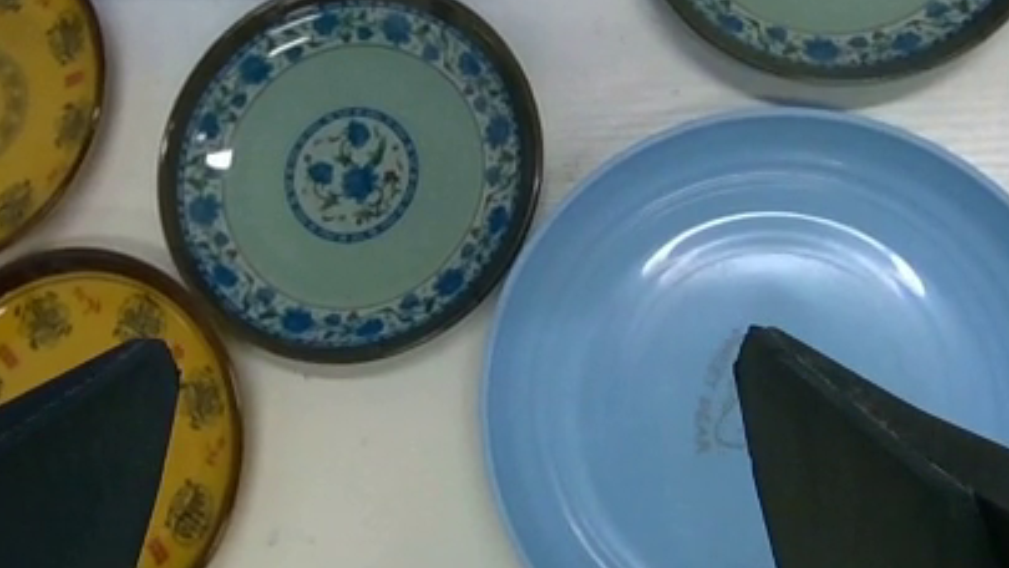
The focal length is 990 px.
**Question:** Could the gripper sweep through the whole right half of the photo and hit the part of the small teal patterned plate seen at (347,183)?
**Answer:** no

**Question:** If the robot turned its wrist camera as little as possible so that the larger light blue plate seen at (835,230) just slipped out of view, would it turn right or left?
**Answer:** left

